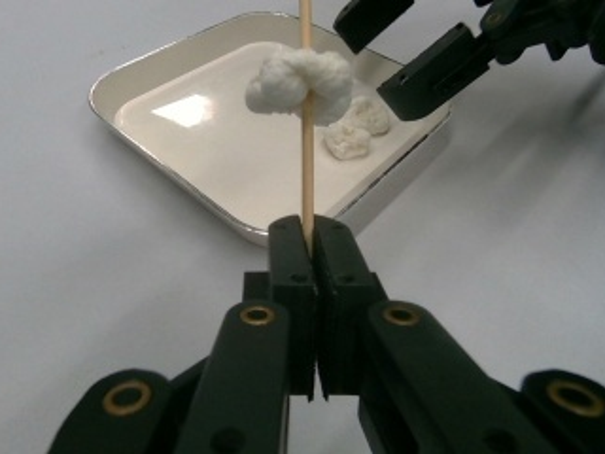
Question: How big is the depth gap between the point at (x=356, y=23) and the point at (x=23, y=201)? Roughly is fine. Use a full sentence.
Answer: The point at (x=356, y=23) sits deeper in the scene than the point at (x=23, y=201), by 0.05m.

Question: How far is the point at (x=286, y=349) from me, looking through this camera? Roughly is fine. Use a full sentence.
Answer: Measured from the camera, the point at (x=286, y=349) is 0.06m away.

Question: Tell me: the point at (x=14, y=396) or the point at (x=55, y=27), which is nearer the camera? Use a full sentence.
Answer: In the comparison between the point at (x=14, y=396) and the point at (x=55, y=27), the closer to the camera is the point at (x=14, y=396).

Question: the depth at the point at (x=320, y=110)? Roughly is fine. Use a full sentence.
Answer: In camera coordinates, the point at (x=320, y=110) has a depth of 0.10m.

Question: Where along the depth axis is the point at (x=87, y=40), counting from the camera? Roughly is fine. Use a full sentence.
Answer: In camera coordinates, the point at (x=87, y=40) has a depth of 0.26m.

